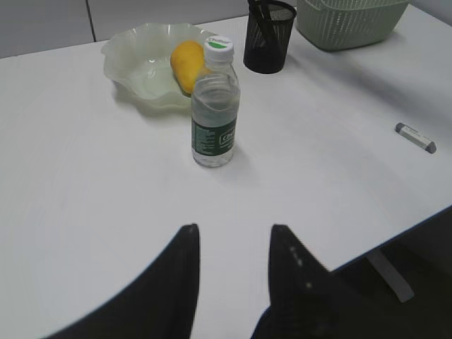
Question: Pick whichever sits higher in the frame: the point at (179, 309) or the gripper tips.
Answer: The gripper tips.

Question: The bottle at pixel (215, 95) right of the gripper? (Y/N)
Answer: N.

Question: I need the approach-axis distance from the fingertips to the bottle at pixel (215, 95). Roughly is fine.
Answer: 28 centimeters.

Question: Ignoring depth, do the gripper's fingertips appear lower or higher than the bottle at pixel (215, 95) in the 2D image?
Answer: Lower.

